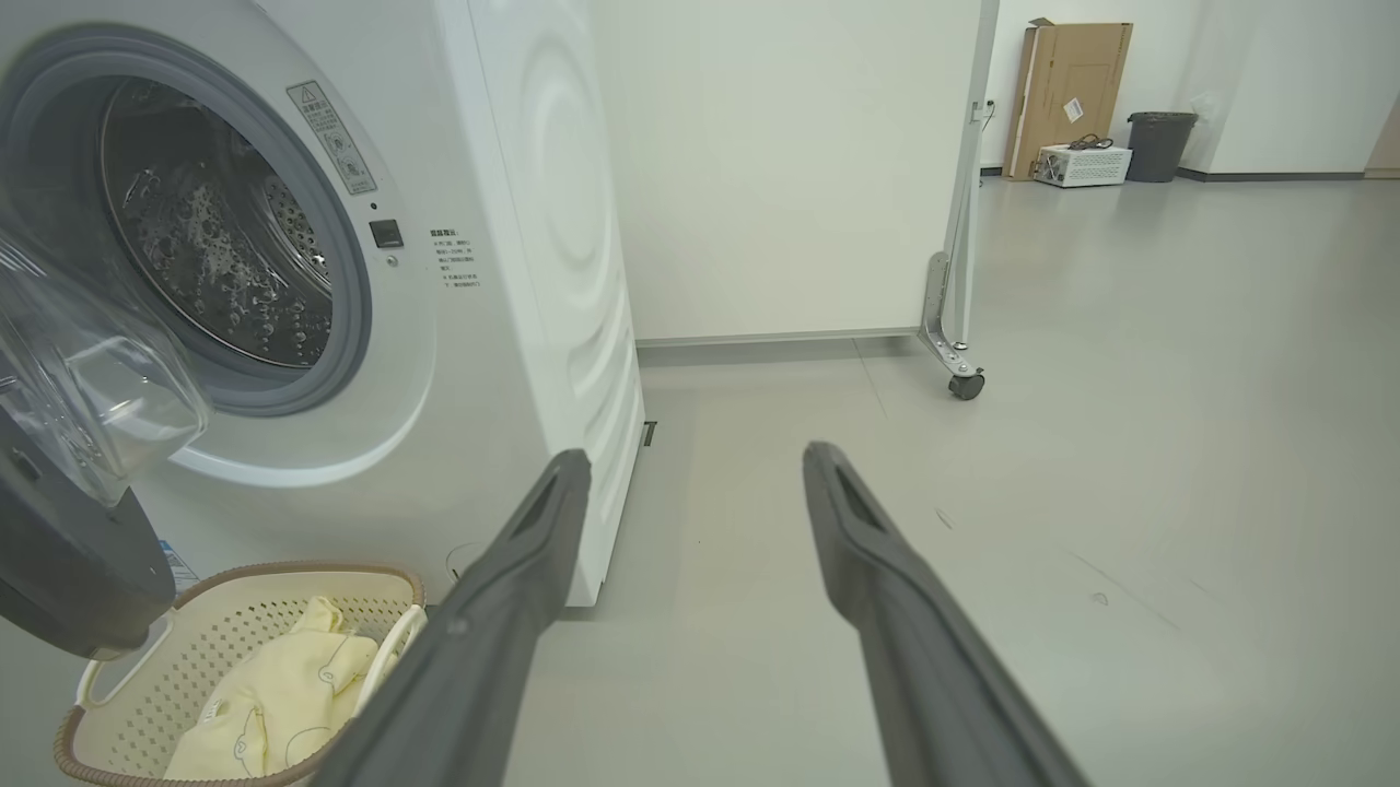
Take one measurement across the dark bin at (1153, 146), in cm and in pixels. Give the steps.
Physical size ≈ 25.6 cm
Opposite edges: (1128, 145), (1184, 148)
Apparent size = sqrt((1184 - 1128)^2 + (148 - 145)^2) = 56 px
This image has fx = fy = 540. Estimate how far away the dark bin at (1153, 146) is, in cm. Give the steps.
Distance from the camera = focal length * physical size / apparent size = 540 * 25.6 / 56 = 246.9 cm
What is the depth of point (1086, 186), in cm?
252.2
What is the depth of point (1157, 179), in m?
2.56
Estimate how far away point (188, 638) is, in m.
0.54
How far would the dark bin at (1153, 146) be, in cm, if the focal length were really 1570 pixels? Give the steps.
Distance from the camera = focal length * physical size / apparent size = 1570 * 25.6 / 56 = 717.7 cm
